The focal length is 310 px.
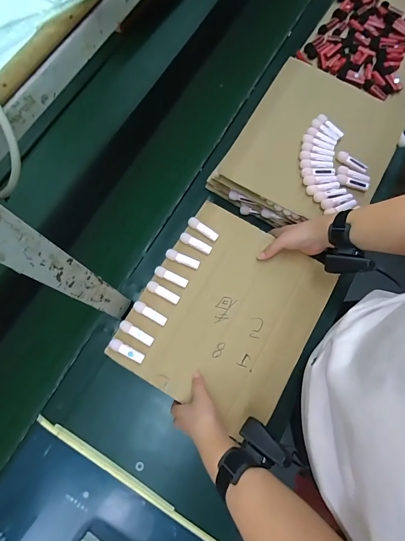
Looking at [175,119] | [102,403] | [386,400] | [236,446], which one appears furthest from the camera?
[175,119]

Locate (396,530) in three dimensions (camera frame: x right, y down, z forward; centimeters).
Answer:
(12.2, 16.3, 19.5)

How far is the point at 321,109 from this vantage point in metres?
0.753

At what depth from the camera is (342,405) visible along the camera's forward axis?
27.5 cm

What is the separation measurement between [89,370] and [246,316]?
32.0 centimetres

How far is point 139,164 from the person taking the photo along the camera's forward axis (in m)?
0.898

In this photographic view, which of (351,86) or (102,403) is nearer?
(102,403)

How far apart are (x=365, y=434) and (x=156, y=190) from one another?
2.675 ft

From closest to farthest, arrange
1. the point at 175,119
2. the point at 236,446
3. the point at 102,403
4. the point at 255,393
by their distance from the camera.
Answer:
the point at 236,446
the point at 255,393
the point at 102,403
the point at 175,119

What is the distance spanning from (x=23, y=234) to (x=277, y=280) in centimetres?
43.2

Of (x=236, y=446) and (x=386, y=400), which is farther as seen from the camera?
(x=236, y=446)

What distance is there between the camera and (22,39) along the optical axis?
24.5cm

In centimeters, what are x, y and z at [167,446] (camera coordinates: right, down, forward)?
(-6.7, 33.1, 58.5)

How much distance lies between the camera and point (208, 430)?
1.467 feet

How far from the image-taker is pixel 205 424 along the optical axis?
45.6 cm

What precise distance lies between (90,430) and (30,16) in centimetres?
59.2

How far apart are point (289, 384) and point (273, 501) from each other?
8.17 inches

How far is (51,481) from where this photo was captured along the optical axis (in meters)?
0.552

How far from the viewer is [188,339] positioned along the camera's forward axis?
0.553m

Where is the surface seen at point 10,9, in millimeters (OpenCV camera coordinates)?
(-156, -211, 251)

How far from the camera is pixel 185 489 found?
56.1 centimetres

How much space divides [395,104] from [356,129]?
0.094m

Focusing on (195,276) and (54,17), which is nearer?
(54,17)
